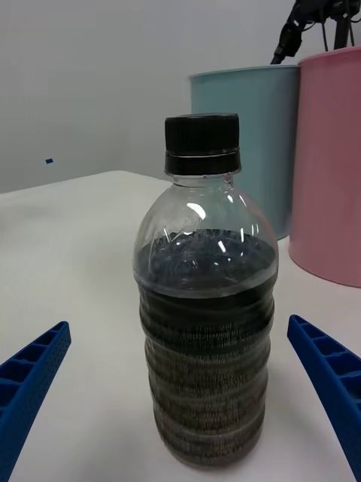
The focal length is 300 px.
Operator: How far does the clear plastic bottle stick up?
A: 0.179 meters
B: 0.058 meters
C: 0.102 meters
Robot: A
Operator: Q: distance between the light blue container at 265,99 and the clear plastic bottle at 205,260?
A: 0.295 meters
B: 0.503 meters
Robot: A
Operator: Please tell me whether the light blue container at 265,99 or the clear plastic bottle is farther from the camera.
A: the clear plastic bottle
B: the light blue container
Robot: B
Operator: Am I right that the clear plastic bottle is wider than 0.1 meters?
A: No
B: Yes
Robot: A
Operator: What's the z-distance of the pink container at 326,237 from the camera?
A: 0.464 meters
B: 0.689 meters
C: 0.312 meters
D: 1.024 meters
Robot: C
